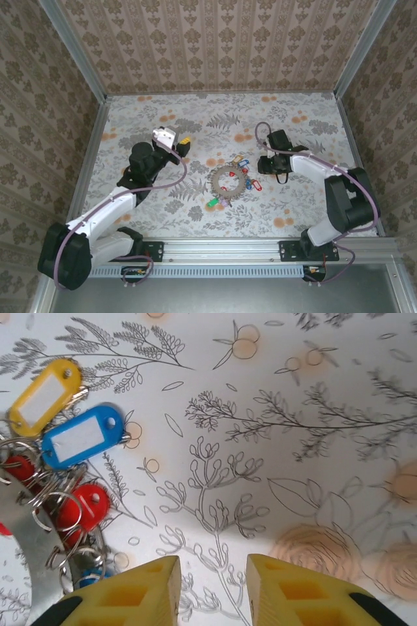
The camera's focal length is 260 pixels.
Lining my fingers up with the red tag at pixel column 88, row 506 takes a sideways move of 0.064 meters left.
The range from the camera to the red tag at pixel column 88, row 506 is 0.132 meters.
